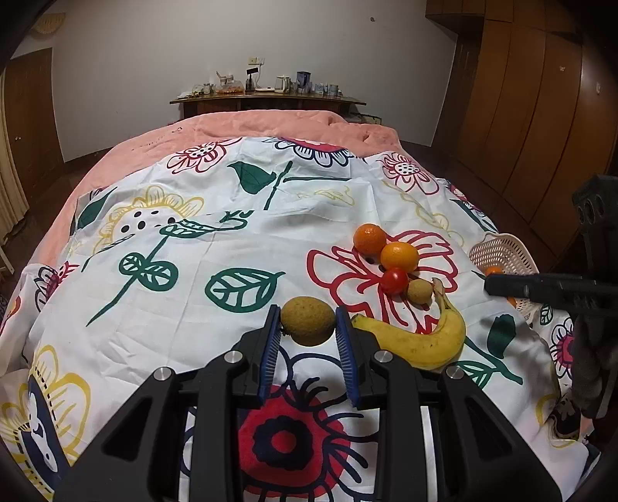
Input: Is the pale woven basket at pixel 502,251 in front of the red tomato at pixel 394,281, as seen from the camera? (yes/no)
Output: no
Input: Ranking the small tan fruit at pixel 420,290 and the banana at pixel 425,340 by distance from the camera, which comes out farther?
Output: the small tan fruit
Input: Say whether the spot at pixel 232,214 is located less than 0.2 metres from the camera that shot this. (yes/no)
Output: no
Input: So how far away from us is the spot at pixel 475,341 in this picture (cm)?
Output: approximately 17.6 centimetres
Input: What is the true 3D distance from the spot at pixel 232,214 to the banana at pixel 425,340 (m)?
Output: approximately 0.245 metres
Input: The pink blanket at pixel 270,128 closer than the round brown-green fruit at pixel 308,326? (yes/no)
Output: no
